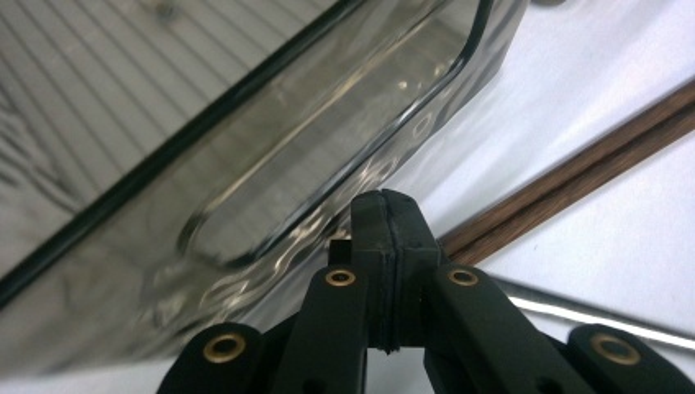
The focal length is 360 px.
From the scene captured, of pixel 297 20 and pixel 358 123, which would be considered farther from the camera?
pixel 297 20

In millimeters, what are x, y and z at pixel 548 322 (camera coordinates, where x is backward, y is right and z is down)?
(-103, 58, 37)

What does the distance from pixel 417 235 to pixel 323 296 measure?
2.7cm

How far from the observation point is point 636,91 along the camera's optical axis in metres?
0.125

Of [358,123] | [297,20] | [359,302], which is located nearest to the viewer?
[359,302]

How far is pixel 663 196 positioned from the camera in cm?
11.2

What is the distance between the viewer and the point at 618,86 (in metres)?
0.126

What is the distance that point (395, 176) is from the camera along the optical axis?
0.406 feet

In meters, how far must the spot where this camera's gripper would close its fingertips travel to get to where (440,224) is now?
0.021

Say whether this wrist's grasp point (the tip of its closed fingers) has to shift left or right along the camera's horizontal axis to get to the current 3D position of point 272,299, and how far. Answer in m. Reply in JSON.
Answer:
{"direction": "left", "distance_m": 0.033}

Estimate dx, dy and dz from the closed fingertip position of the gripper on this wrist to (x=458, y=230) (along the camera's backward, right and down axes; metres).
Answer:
(-0.001, 0.026, 0.003)

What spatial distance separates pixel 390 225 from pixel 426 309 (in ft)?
0.069

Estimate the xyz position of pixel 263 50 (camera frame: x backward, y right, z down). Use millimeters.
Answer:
(-147, -35, -61)

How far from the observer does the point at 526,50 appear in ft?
0.444

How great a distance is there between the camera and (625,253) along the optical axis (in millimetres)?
107

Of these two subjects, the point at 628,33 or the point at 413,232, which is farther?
the point at 628,33

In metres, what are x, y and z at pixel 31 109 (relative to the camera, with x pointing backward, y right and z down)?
(-0.150, -0.134, -0.037)

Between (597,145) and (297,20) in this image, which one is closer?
(597,145)

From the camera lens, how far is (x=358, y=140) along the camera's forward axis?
12.8 cm

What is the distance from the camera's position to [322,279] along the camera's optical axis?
6.9 cm

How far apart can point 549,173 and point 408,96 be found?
55mm

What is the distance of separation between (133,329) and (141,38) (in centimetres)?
13.9

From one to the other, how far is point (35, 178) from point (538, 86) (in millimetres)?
195

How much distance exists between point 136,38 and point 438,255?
0.162 metres

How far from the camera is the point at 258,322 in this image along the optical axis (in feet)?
0.366

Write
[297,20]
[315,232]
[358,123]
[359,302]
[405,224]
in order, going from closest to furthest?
[359,302]
[405,224]
[315,232]
[358,123]
[297,20]

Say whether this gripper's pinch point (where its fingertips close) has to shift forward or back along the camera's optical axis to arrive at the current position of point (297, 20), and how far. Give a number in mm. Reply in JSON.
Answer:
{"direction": "forward", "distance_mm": 37}
